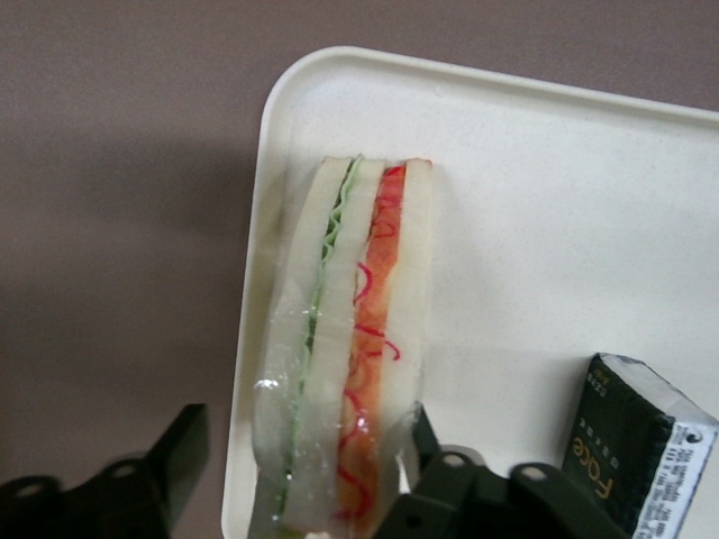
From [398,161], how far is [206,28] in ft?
0.325

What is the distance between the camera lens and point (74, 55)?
189mm

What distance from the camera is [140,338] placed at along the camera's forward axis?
0.719 feet

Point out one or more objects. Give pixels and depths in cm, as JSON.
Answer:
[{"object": "sandwich", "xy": [349, 359], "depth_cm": 12.5}, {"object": "small dark box", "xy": [636, 444], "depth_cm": 16.3}]

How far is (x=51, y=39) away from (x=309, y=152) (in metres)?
0.121

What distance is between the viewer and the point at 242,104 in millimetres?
191

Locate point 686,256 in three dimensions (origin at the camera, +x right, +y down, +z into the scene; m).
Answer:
(0.147, -0.009, 0.196)

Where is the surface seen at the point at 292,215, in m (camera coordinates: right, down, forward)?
(-0.032, -0.027, 0.198)

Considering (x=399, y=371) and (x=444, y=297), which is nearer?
(x=399, y=371)

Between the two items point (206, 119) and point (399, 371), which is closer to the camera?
point (399, 371)

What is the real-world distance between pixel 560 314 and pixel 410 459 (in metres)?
0.112

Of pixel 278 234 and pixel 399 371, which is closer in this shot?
pixel 399 371

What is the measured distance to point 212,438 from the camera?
0.232 m

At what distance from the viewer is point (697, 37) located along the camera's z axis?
17.7cm

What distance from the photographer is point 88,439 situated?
23.5cm

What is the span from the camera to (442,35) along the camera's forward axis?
0.592 ft

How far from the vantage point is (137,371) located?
0.224 metres
